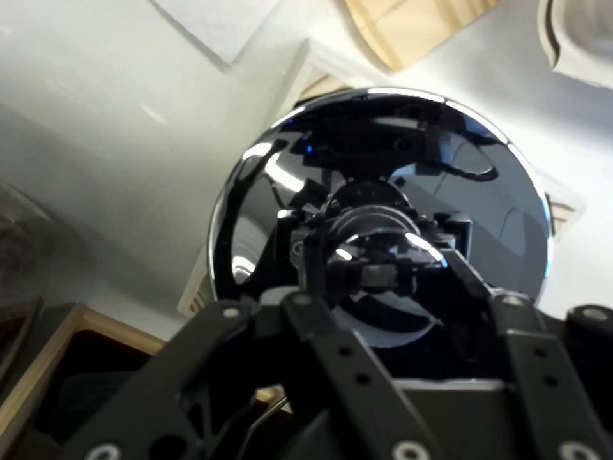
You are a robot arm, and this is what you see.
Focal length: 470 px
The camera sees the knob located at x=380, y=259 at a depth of 17.5 cm.
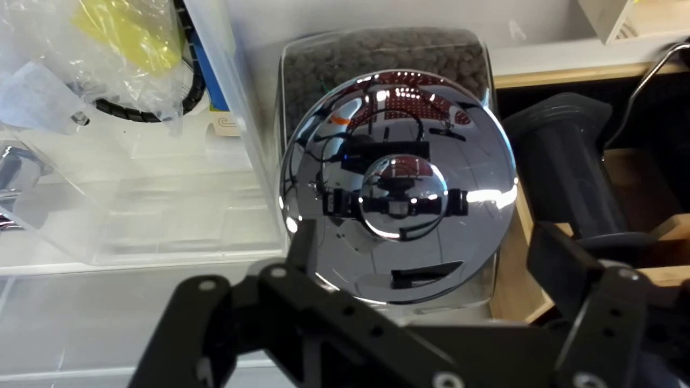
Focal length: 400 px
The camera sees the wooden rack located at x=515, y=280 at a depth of 28.6 cm.
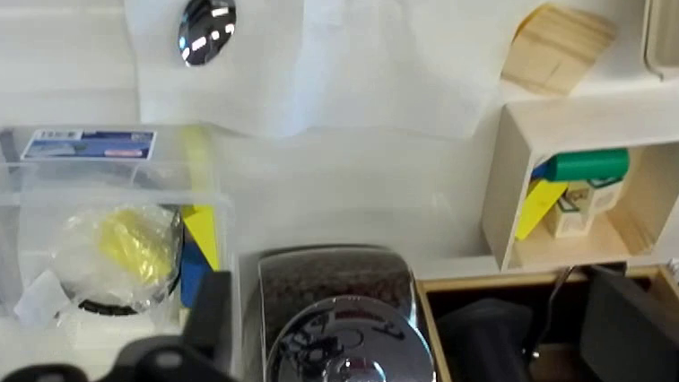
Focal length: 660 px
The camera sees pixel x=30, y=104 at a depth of 47.5 cm.
